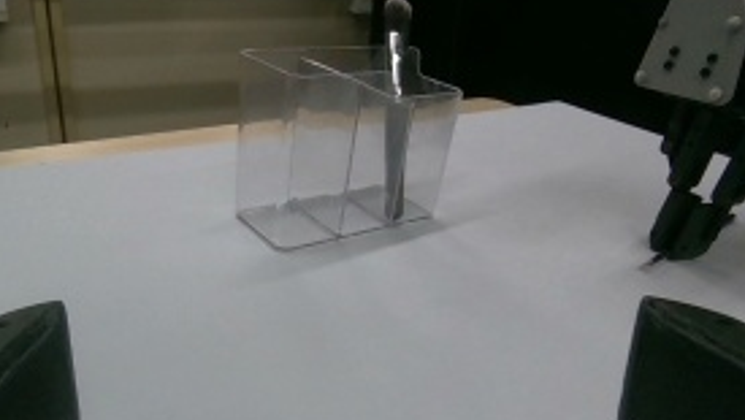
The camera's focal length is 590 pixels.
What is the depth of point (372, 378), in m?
0.256
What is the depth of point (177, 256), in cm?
33.0
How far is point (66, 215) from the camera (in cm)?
36.0
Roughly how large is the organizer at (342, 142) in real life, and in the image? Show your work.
True span ≈ 13.0 cm
Opposite edges: (239, 147), (448, 147)
Span in pixels = 448 - 239 = 209 px
